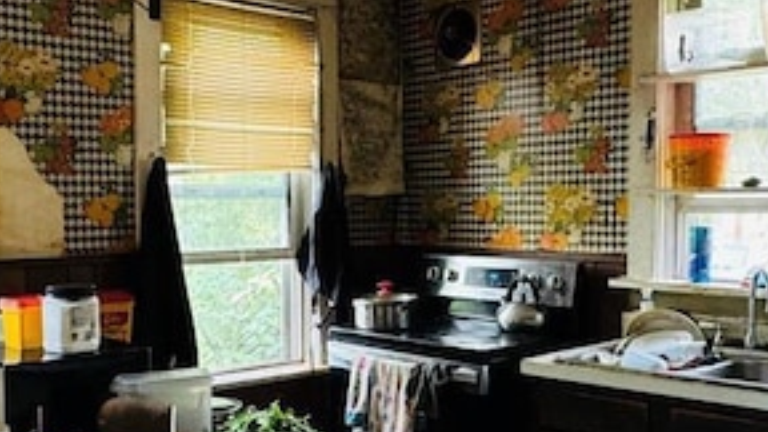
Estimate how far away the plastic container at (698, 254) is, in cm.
315.0
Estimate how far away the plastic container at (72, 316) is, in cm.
192.9
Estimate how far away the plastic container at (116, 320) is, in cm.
329.7
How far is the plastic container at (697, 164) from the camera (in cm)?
301.8
